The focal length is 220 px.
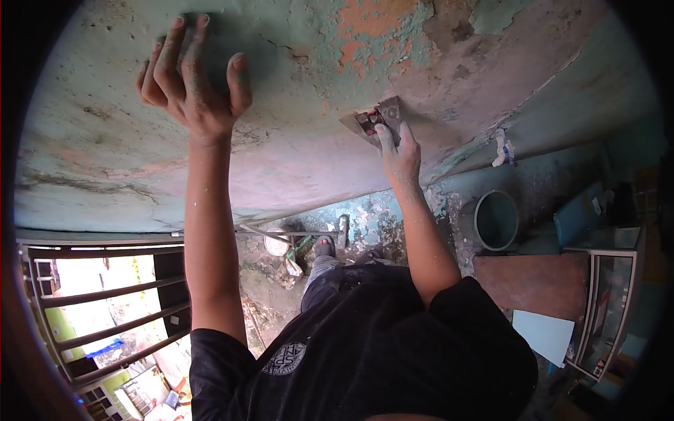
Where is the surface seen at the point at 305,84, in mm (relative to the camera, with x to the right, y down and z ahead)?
(-45, -138, 215)

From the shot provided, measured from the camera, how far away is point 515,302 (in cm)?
100.0

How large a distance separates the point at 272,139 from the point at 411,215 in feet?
0.879

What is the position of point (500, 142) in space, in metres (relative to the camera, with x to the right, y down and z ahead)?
(0.431, -0.173, 0.466)

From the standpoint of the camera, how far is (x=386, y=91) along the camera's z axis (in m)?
0.265

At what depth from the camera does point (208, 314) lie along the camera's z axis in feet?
0.759

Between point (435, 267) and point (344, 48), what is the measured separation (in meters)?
0.364

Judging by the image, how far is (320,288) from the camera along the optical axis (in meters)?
0.568

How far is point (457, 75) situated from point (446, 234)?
1.327 metres

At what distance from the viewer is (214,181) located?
213 millimetres

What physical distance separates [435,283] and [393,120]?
298 millimetres

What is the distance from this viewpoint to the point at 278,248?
1.364 metres

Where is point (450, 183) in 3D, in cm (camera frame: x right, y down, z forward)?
(74.5, -15.0, 139.3)

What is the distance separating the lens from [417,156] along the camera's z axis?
333 millimetres

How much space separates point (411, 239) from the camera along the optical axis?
1.244 ft

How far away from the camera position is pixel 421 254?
1.189ft
